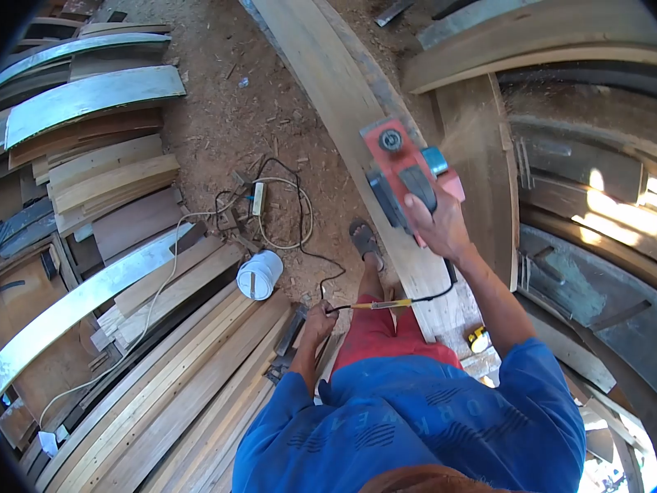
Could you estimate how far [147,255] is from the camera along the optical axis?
3.508 feet

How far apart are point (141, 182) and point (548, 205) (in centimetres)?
174.7

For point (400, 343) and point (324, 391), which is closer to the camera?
point (324, 391)

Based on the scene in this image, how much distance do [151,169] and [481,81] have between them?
1.534 m

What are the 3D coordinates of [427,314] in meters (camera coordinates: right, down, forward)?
(0.248, 0.171, 0.587)

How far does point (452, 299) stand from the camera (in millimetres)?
570

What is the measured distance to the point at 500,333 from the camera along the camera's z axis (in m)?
0.328

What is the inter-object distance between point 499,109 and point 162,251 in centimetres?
157.0

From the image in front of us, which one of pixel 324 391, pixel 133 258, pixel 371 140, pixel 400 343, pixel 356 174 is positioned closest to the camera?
pixel 371 140

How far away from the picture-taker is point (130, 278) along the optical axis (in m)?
0.924

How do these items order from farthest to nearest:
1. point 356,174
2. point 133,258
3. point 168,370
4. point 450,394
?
point 133,258
point 168,370
point 356,174
point 450,394

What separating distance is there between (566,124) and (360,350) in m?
0.803

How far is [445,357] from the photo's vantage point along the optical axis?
563 millimetres

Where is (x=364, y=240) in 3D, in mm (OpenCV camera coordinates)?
(169, -29, 1171)

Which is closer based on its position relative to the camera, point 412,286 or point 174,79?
point 412,286

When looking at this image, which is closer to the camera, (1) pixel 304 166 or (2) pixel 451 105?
(2) pixel 451 105

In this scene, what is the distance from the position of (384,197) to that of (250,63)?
3.814ft

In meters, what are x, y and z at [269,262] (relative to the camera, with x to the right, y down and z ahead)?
(-0.284, 0.076, 1.197)

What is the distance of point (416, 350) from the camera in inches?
23.22

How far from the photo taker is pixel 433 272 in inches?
21.56

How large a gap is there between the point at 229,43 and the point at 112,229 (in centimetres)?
120.7

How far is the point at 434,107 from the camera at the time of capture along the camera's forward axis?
799 millimetres

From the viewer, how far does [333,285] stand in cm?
132.3
